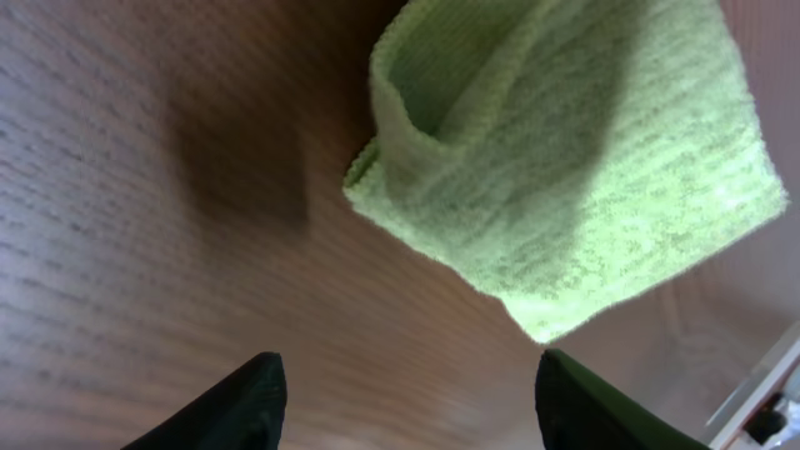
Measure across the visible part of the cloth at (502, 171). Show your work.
Actual size: about 13.5 cm
Opposite edges: (349, 171), (773, 171)
Size in the image = 773 - 349 = 424 px
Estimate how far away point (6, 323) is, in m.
0.10
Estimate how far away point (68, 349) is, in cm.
10.8
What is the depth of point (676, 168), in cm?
12.3
